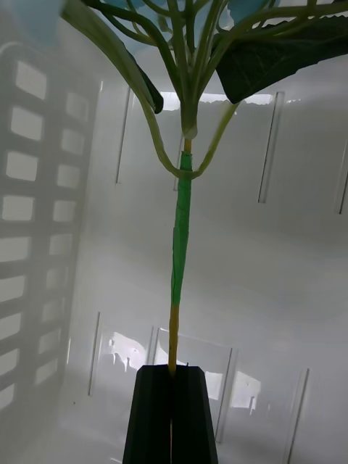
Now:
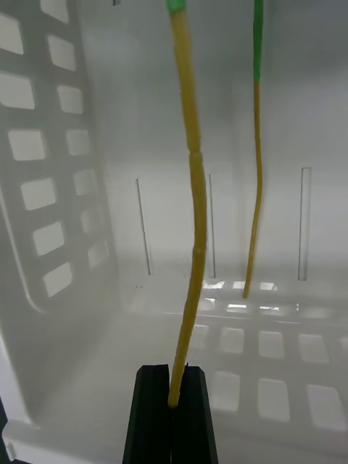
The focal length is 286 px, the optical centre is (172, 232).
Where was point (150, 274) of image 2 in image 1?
[89, 394]
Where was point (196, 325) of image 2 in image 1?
[116, 460]
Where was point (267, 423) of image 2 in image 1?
out of view
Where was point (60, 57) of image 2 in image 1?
[63, 210]
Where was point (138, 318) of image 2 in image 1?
[65, 435]
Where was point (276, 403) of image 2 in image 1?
out of view
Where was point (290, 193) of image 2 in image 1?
[220, 364]
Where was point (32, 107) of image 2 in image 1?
[25, 253]
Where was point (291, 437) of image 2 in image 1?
out of view
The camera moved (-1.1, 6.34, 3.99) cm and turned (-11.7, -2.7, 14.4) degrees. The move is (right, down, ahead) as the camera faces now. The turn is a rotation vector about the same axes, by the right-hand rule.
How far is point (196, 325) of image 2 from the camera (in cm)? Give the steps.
In image 1: (116, 460)
Lens distortion: too large to triangulate
Depth by eye ≈ 20.8 cm
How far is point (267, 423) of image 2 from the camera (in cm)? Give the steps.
In image 1: out of view, so can't triangulate
Depth by eye ≈ 13.9 cm
